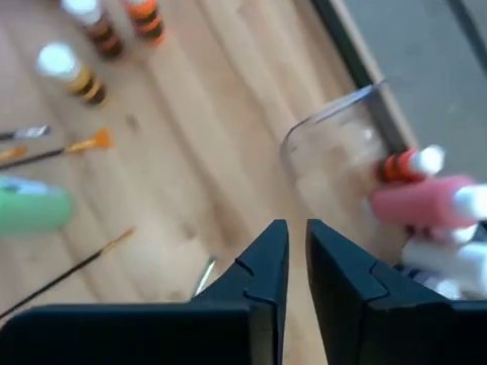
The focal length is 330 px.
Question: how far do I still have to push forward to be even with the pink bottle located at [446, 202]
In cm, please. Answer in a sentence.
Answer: Counting only the direction the gripper points, the pink bottle located at [446, 202] is ahead of the jaw tips by 17.3 centimeters.

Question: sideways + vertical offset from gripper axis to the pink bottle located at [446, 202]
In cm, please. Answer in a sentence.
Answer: The sideways and vertical offset from the gripper's axis to the pink bottle located at [446, 202] is 14.6 centimeters to the right and 6.7 centimeters down.

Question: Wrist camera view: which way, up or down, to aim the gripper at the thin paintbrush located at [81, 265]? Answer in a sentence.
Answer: In my own camera frame, to point at the thin paintbrush located at [81, 265] I have to go down.

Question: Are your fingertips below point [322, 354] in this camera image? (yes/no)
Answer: No.

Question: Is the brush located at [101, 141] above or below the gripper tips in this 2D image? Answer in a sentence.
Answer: The brush located at [101, 141] appears above the gripper tips in the 2D image.

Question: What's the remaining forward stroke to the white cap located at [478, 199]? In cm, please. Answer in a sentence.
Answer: The approach-axis offset between the TCP and the white cap located at [478, 199] is 15.3 centimeters.

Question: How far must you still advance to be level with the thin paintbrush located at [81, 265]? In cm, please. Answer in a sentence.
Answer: The forward offset of the thin paintbrush located at [81, 265] from the gripper's fingertips along the tool axis is 21.3 centimeters.

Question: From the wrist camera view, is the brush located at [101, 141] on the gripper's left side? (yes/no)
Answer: Yes

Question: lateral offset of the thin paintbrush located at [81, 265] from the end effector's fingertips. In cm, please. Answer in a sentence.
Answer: Compared with the fingertips, the thin paintbrush located at [81, 265] sits off to the side by 22.5 centimeters to the left.

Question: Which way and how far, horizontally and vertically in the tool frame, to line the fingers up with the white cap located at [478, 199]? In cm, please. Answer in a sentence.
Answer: The alignment correction needed for the white cap located at [478, 199] in the gripper's own frame is 16.0 centimeters to the right and 5.5 centimeters down.

